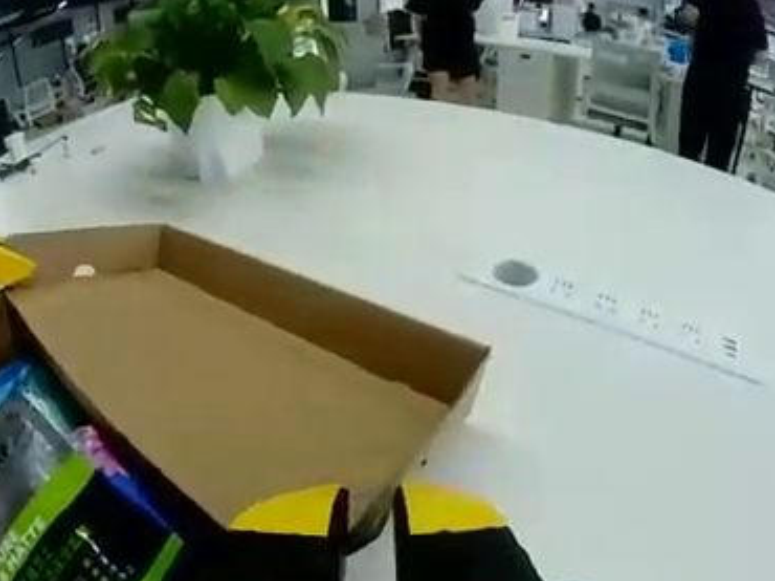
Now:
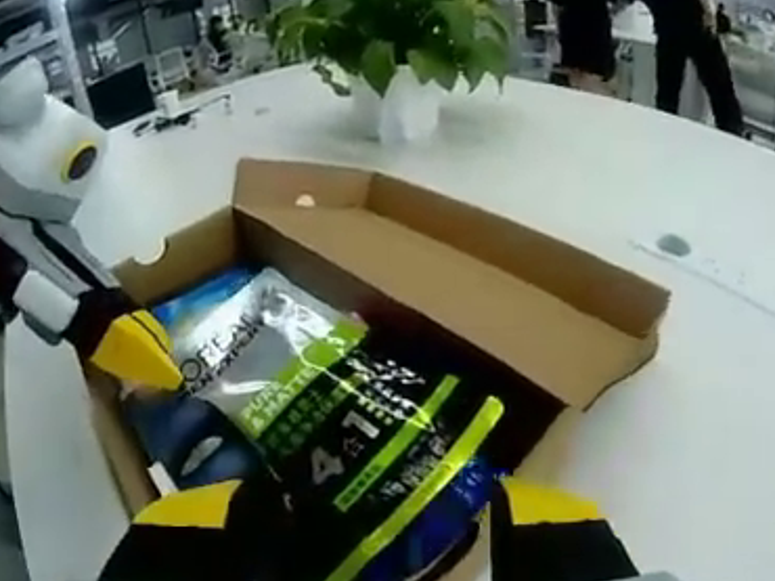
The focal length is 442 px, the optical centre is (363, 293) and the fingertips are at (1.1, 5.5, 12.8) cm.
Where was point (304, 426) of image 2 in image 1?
out of view
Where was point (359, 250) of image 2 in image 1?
[129, 332]
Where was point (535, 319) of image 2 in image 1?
[324, 396]
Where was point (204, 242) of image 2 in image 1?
out of view
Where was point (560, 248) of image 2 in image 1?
[357, 306]
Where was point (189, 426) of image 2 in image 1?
out of view
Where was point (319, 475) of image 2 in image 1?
out of view
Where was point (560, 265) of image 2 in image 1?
[357, 326]
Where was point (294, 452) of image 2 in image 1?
out of view
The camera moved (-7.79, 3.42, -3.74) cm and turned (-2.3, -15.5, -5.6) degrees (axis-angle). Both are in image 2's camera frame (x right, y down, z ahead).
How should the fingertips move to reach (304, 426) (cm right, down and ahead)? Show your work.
Match in image 1: out of view, so can't triangulate
Depth ≈ 17.9 cm
Right of the camera ≈ -2.5 cm
Down from the camera ≈ 5.6 cm
From the fingertips = (right, down, depth) - fingertips = (-2.5, 5.6, 17.9) - (1.1, 5.5, 12.8) = (-3.6, 0.1, 5.1) cm
If I closed now, would that point be between the fingertips? no
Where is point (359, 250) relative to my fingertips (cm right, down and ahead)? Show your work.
Match in image 1: (129, 332)
Lens distortion: too large to triangulate
Depth ≈ 29.1 cm
Right of the camera = (x - centre x) × depth / focal length = (359 - 363) × 29.1 / 442 = -0.3 cm
Down from the camera = (y - centre y) × depth / focal length = (250 - 293) × 29.1 / 442 = -2.8 cm
From the fingertips = (right, down, depth) - fingertips = (-0.3, -2.8, 29.1) - (1.1, 5.5, 12.8) = (-1.4, -8.3, 16.3) cm
If I closed now, would that point be between the fingertips? no
